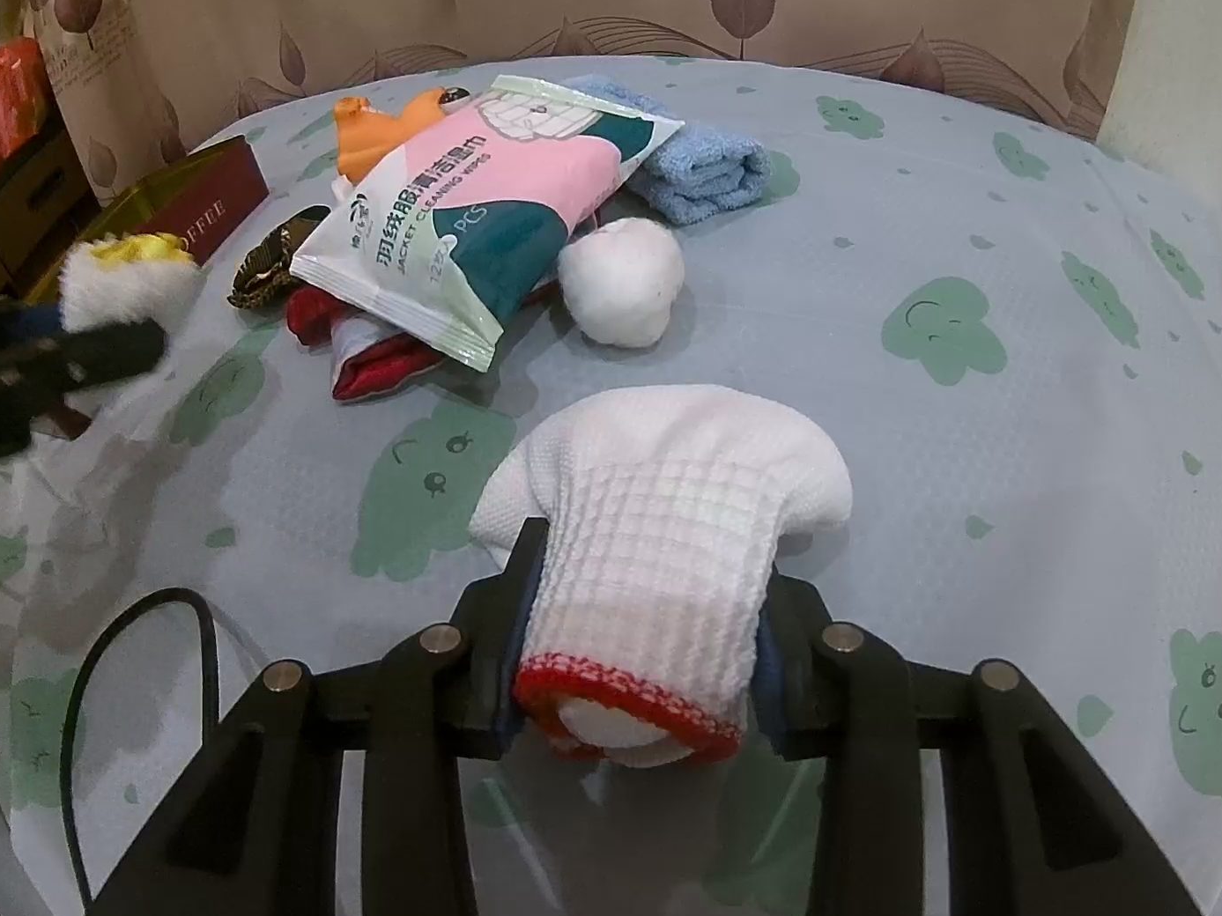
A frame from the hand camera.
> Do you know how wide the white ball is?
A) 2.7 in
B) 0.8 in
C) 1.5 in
C)
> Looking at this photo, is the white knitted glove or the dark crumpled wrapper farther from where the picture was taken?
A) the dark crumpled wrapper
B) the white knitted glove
A)
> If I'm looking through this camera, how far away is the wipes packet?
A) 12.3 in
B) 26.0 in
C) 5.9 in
C)
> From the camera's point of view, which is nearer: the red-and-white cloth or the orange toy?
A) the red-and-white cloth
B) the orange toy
A)
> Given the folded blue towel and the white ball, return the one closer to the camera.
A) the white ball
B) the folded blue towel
A)
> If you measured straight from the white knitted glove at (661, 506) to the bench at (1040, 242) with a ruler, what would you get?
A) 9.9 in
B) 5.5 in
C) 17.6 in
A)
